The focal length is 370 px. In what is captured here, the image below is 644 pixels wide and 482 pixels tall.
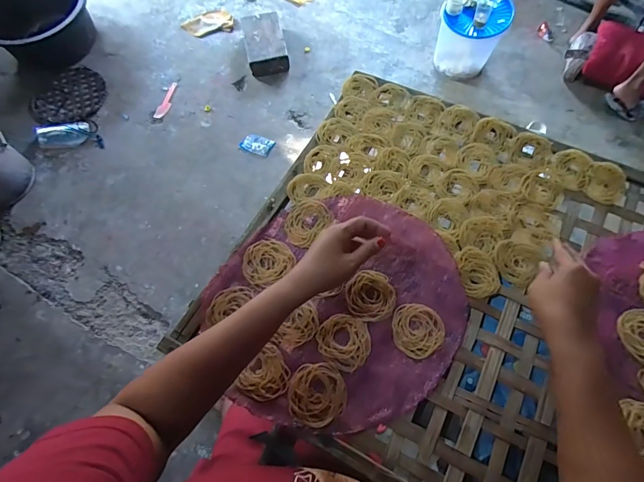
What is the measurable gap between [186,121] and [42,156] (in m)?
0.731

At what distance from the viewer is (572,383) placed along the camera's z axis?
1.270ft

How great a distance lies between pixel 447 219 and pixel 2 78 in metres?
2.581

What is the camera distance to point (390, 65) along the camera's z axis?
6.513 feet

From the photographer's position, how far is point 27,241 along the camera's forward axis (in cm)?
174.6

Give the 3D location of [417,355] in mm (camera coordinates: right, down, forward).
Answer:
(130, 156, 503)

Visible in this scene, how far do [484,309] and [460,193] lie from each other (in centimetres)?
18.8

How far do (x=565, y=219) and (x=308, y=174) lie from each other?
41.6cm

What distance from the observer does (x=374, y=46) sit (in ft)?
6.696

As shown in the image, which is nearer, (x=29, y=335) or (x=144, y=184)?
(x=29, y=335)

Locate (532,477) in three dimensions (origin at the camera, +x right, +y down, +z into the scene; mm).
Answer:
(257, 289, 449)

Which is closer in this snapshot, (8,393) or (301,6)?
(8,393)

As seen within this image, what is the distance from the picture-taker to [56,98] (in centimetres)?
200.6

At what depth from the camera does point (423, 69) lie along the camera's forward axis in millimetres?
1960

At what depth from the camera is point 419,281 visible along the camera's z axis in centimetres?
54.4

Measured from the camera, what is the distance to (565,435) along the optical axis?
0.376 m

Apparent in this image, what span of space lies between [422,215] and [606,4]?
6.766 ft

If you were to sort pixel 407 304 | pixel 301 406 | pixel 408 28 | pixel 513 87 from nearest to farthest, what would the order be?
pixel 301 406
pixel 407 304
pixel 513 87
pixel 408 28

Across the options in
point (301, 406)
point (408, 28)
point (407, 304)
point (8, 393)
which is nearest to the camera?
point (301, 406)

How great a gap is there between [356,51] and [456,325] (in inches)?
75.22

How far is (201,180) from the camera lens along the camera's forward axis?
171.9 centimetres

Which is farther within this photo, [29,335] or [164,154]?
[164,154]

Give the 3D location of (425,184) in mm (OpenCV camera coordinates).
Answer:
(171, -94, 611)
